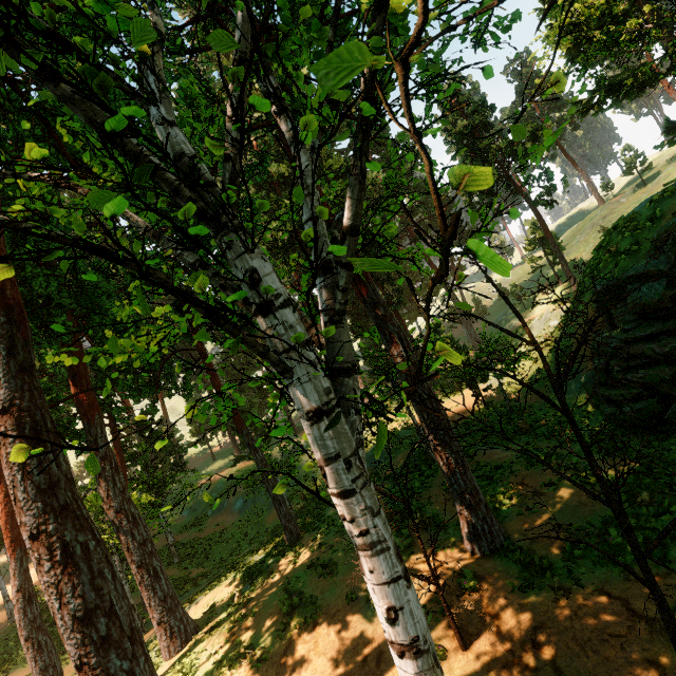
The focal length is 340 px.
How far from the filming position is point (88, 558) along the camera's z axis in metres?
6.58

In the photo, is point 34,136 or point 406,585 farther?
point 34,136

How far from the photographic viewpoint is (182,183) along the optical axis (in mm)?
4012

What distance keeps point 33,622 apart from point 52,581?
7151mm

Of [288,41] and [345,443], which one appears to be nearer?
[345,443]

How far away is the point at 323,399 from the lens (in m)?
4.18

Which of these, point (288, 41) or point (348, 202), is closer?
point (348, 202)

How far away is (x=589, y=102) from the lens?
24734 millimetres

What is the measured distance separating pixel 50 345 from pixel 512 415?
72.9 ft

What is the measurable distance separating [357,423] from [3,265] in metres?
3.70

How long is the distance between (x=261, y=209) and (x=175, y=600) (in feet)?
50.7

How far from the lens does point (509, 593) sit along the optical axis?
28.2 ft

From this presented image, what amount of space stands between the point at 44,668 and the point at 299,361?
14064 millimetres

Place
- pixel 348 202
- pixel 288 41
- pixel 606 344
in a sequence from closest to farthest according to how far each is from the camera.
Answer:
1. pixel 348 202
2. pixel 606 344
3. pixel 288 41

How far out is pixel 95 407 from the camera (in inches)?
543

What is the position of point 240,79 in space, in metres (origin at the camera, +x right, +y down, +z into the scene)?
(-0.88, -2.32, 3.04)

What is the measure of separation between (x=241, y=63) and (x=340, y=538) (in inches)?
598

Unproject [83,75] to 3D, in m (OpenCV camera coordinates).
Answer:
(-2.52, -2.61, 3.36)

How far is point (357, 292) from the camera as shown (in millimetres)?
11156

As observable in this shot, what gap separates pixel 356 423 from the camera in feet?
14.6

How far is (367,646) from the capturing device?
28.8 ft

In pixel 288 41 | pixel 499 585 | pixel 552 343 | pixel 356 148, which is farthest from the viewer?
pixel 552 343

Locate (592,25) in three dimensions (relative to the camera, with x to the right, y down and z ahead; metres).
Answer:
(16.56, -20.34, 22.03)
